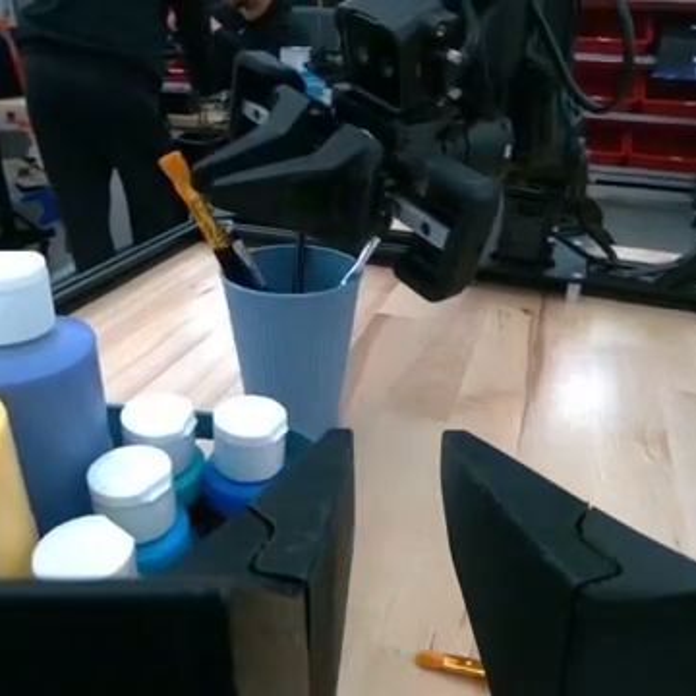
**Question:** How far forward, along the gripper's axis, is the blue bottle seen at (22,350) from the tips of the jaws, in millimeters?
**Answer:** About 85 millimeters, forward only.

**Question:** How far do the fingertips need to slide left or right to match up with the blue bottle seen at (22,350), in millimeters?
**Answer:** Approximately 110 millimeters to the left.

